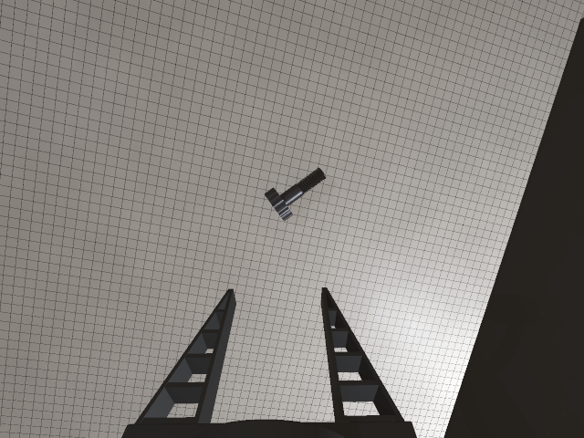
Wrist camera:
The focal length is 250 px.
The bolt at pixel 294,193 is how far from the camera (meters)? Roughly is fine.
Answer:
0.27m
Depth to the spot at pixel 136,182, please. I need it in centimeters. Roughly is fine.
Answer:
28cm
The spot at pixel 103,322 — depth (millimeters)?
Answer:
294mm
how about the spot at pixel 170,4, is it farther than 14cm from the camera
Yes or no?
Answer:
yes
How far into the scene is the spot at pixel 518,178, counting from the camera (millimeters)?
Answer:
329mm
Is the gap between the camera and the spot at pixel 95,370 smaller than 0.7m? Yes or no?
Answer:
yes
